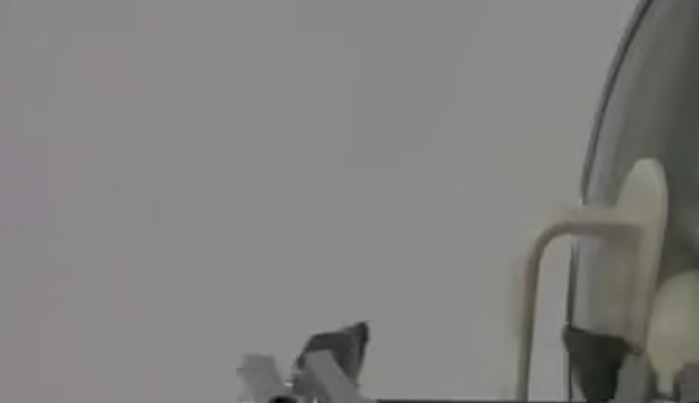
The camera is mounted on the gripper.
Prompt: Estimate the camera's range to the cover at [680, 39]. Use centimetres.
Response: 25.8cm

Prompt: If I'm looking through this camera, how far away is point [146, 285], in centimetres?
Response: 57.7cm

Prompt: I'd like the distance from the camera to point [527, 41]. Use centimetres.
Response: 52.1cm

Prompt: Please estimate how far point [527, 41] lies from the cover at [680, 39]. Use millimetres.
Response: 271mm

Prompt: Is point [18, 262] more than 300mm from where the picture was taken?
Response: yep

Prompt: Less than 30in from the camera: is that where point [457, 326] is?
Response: yep

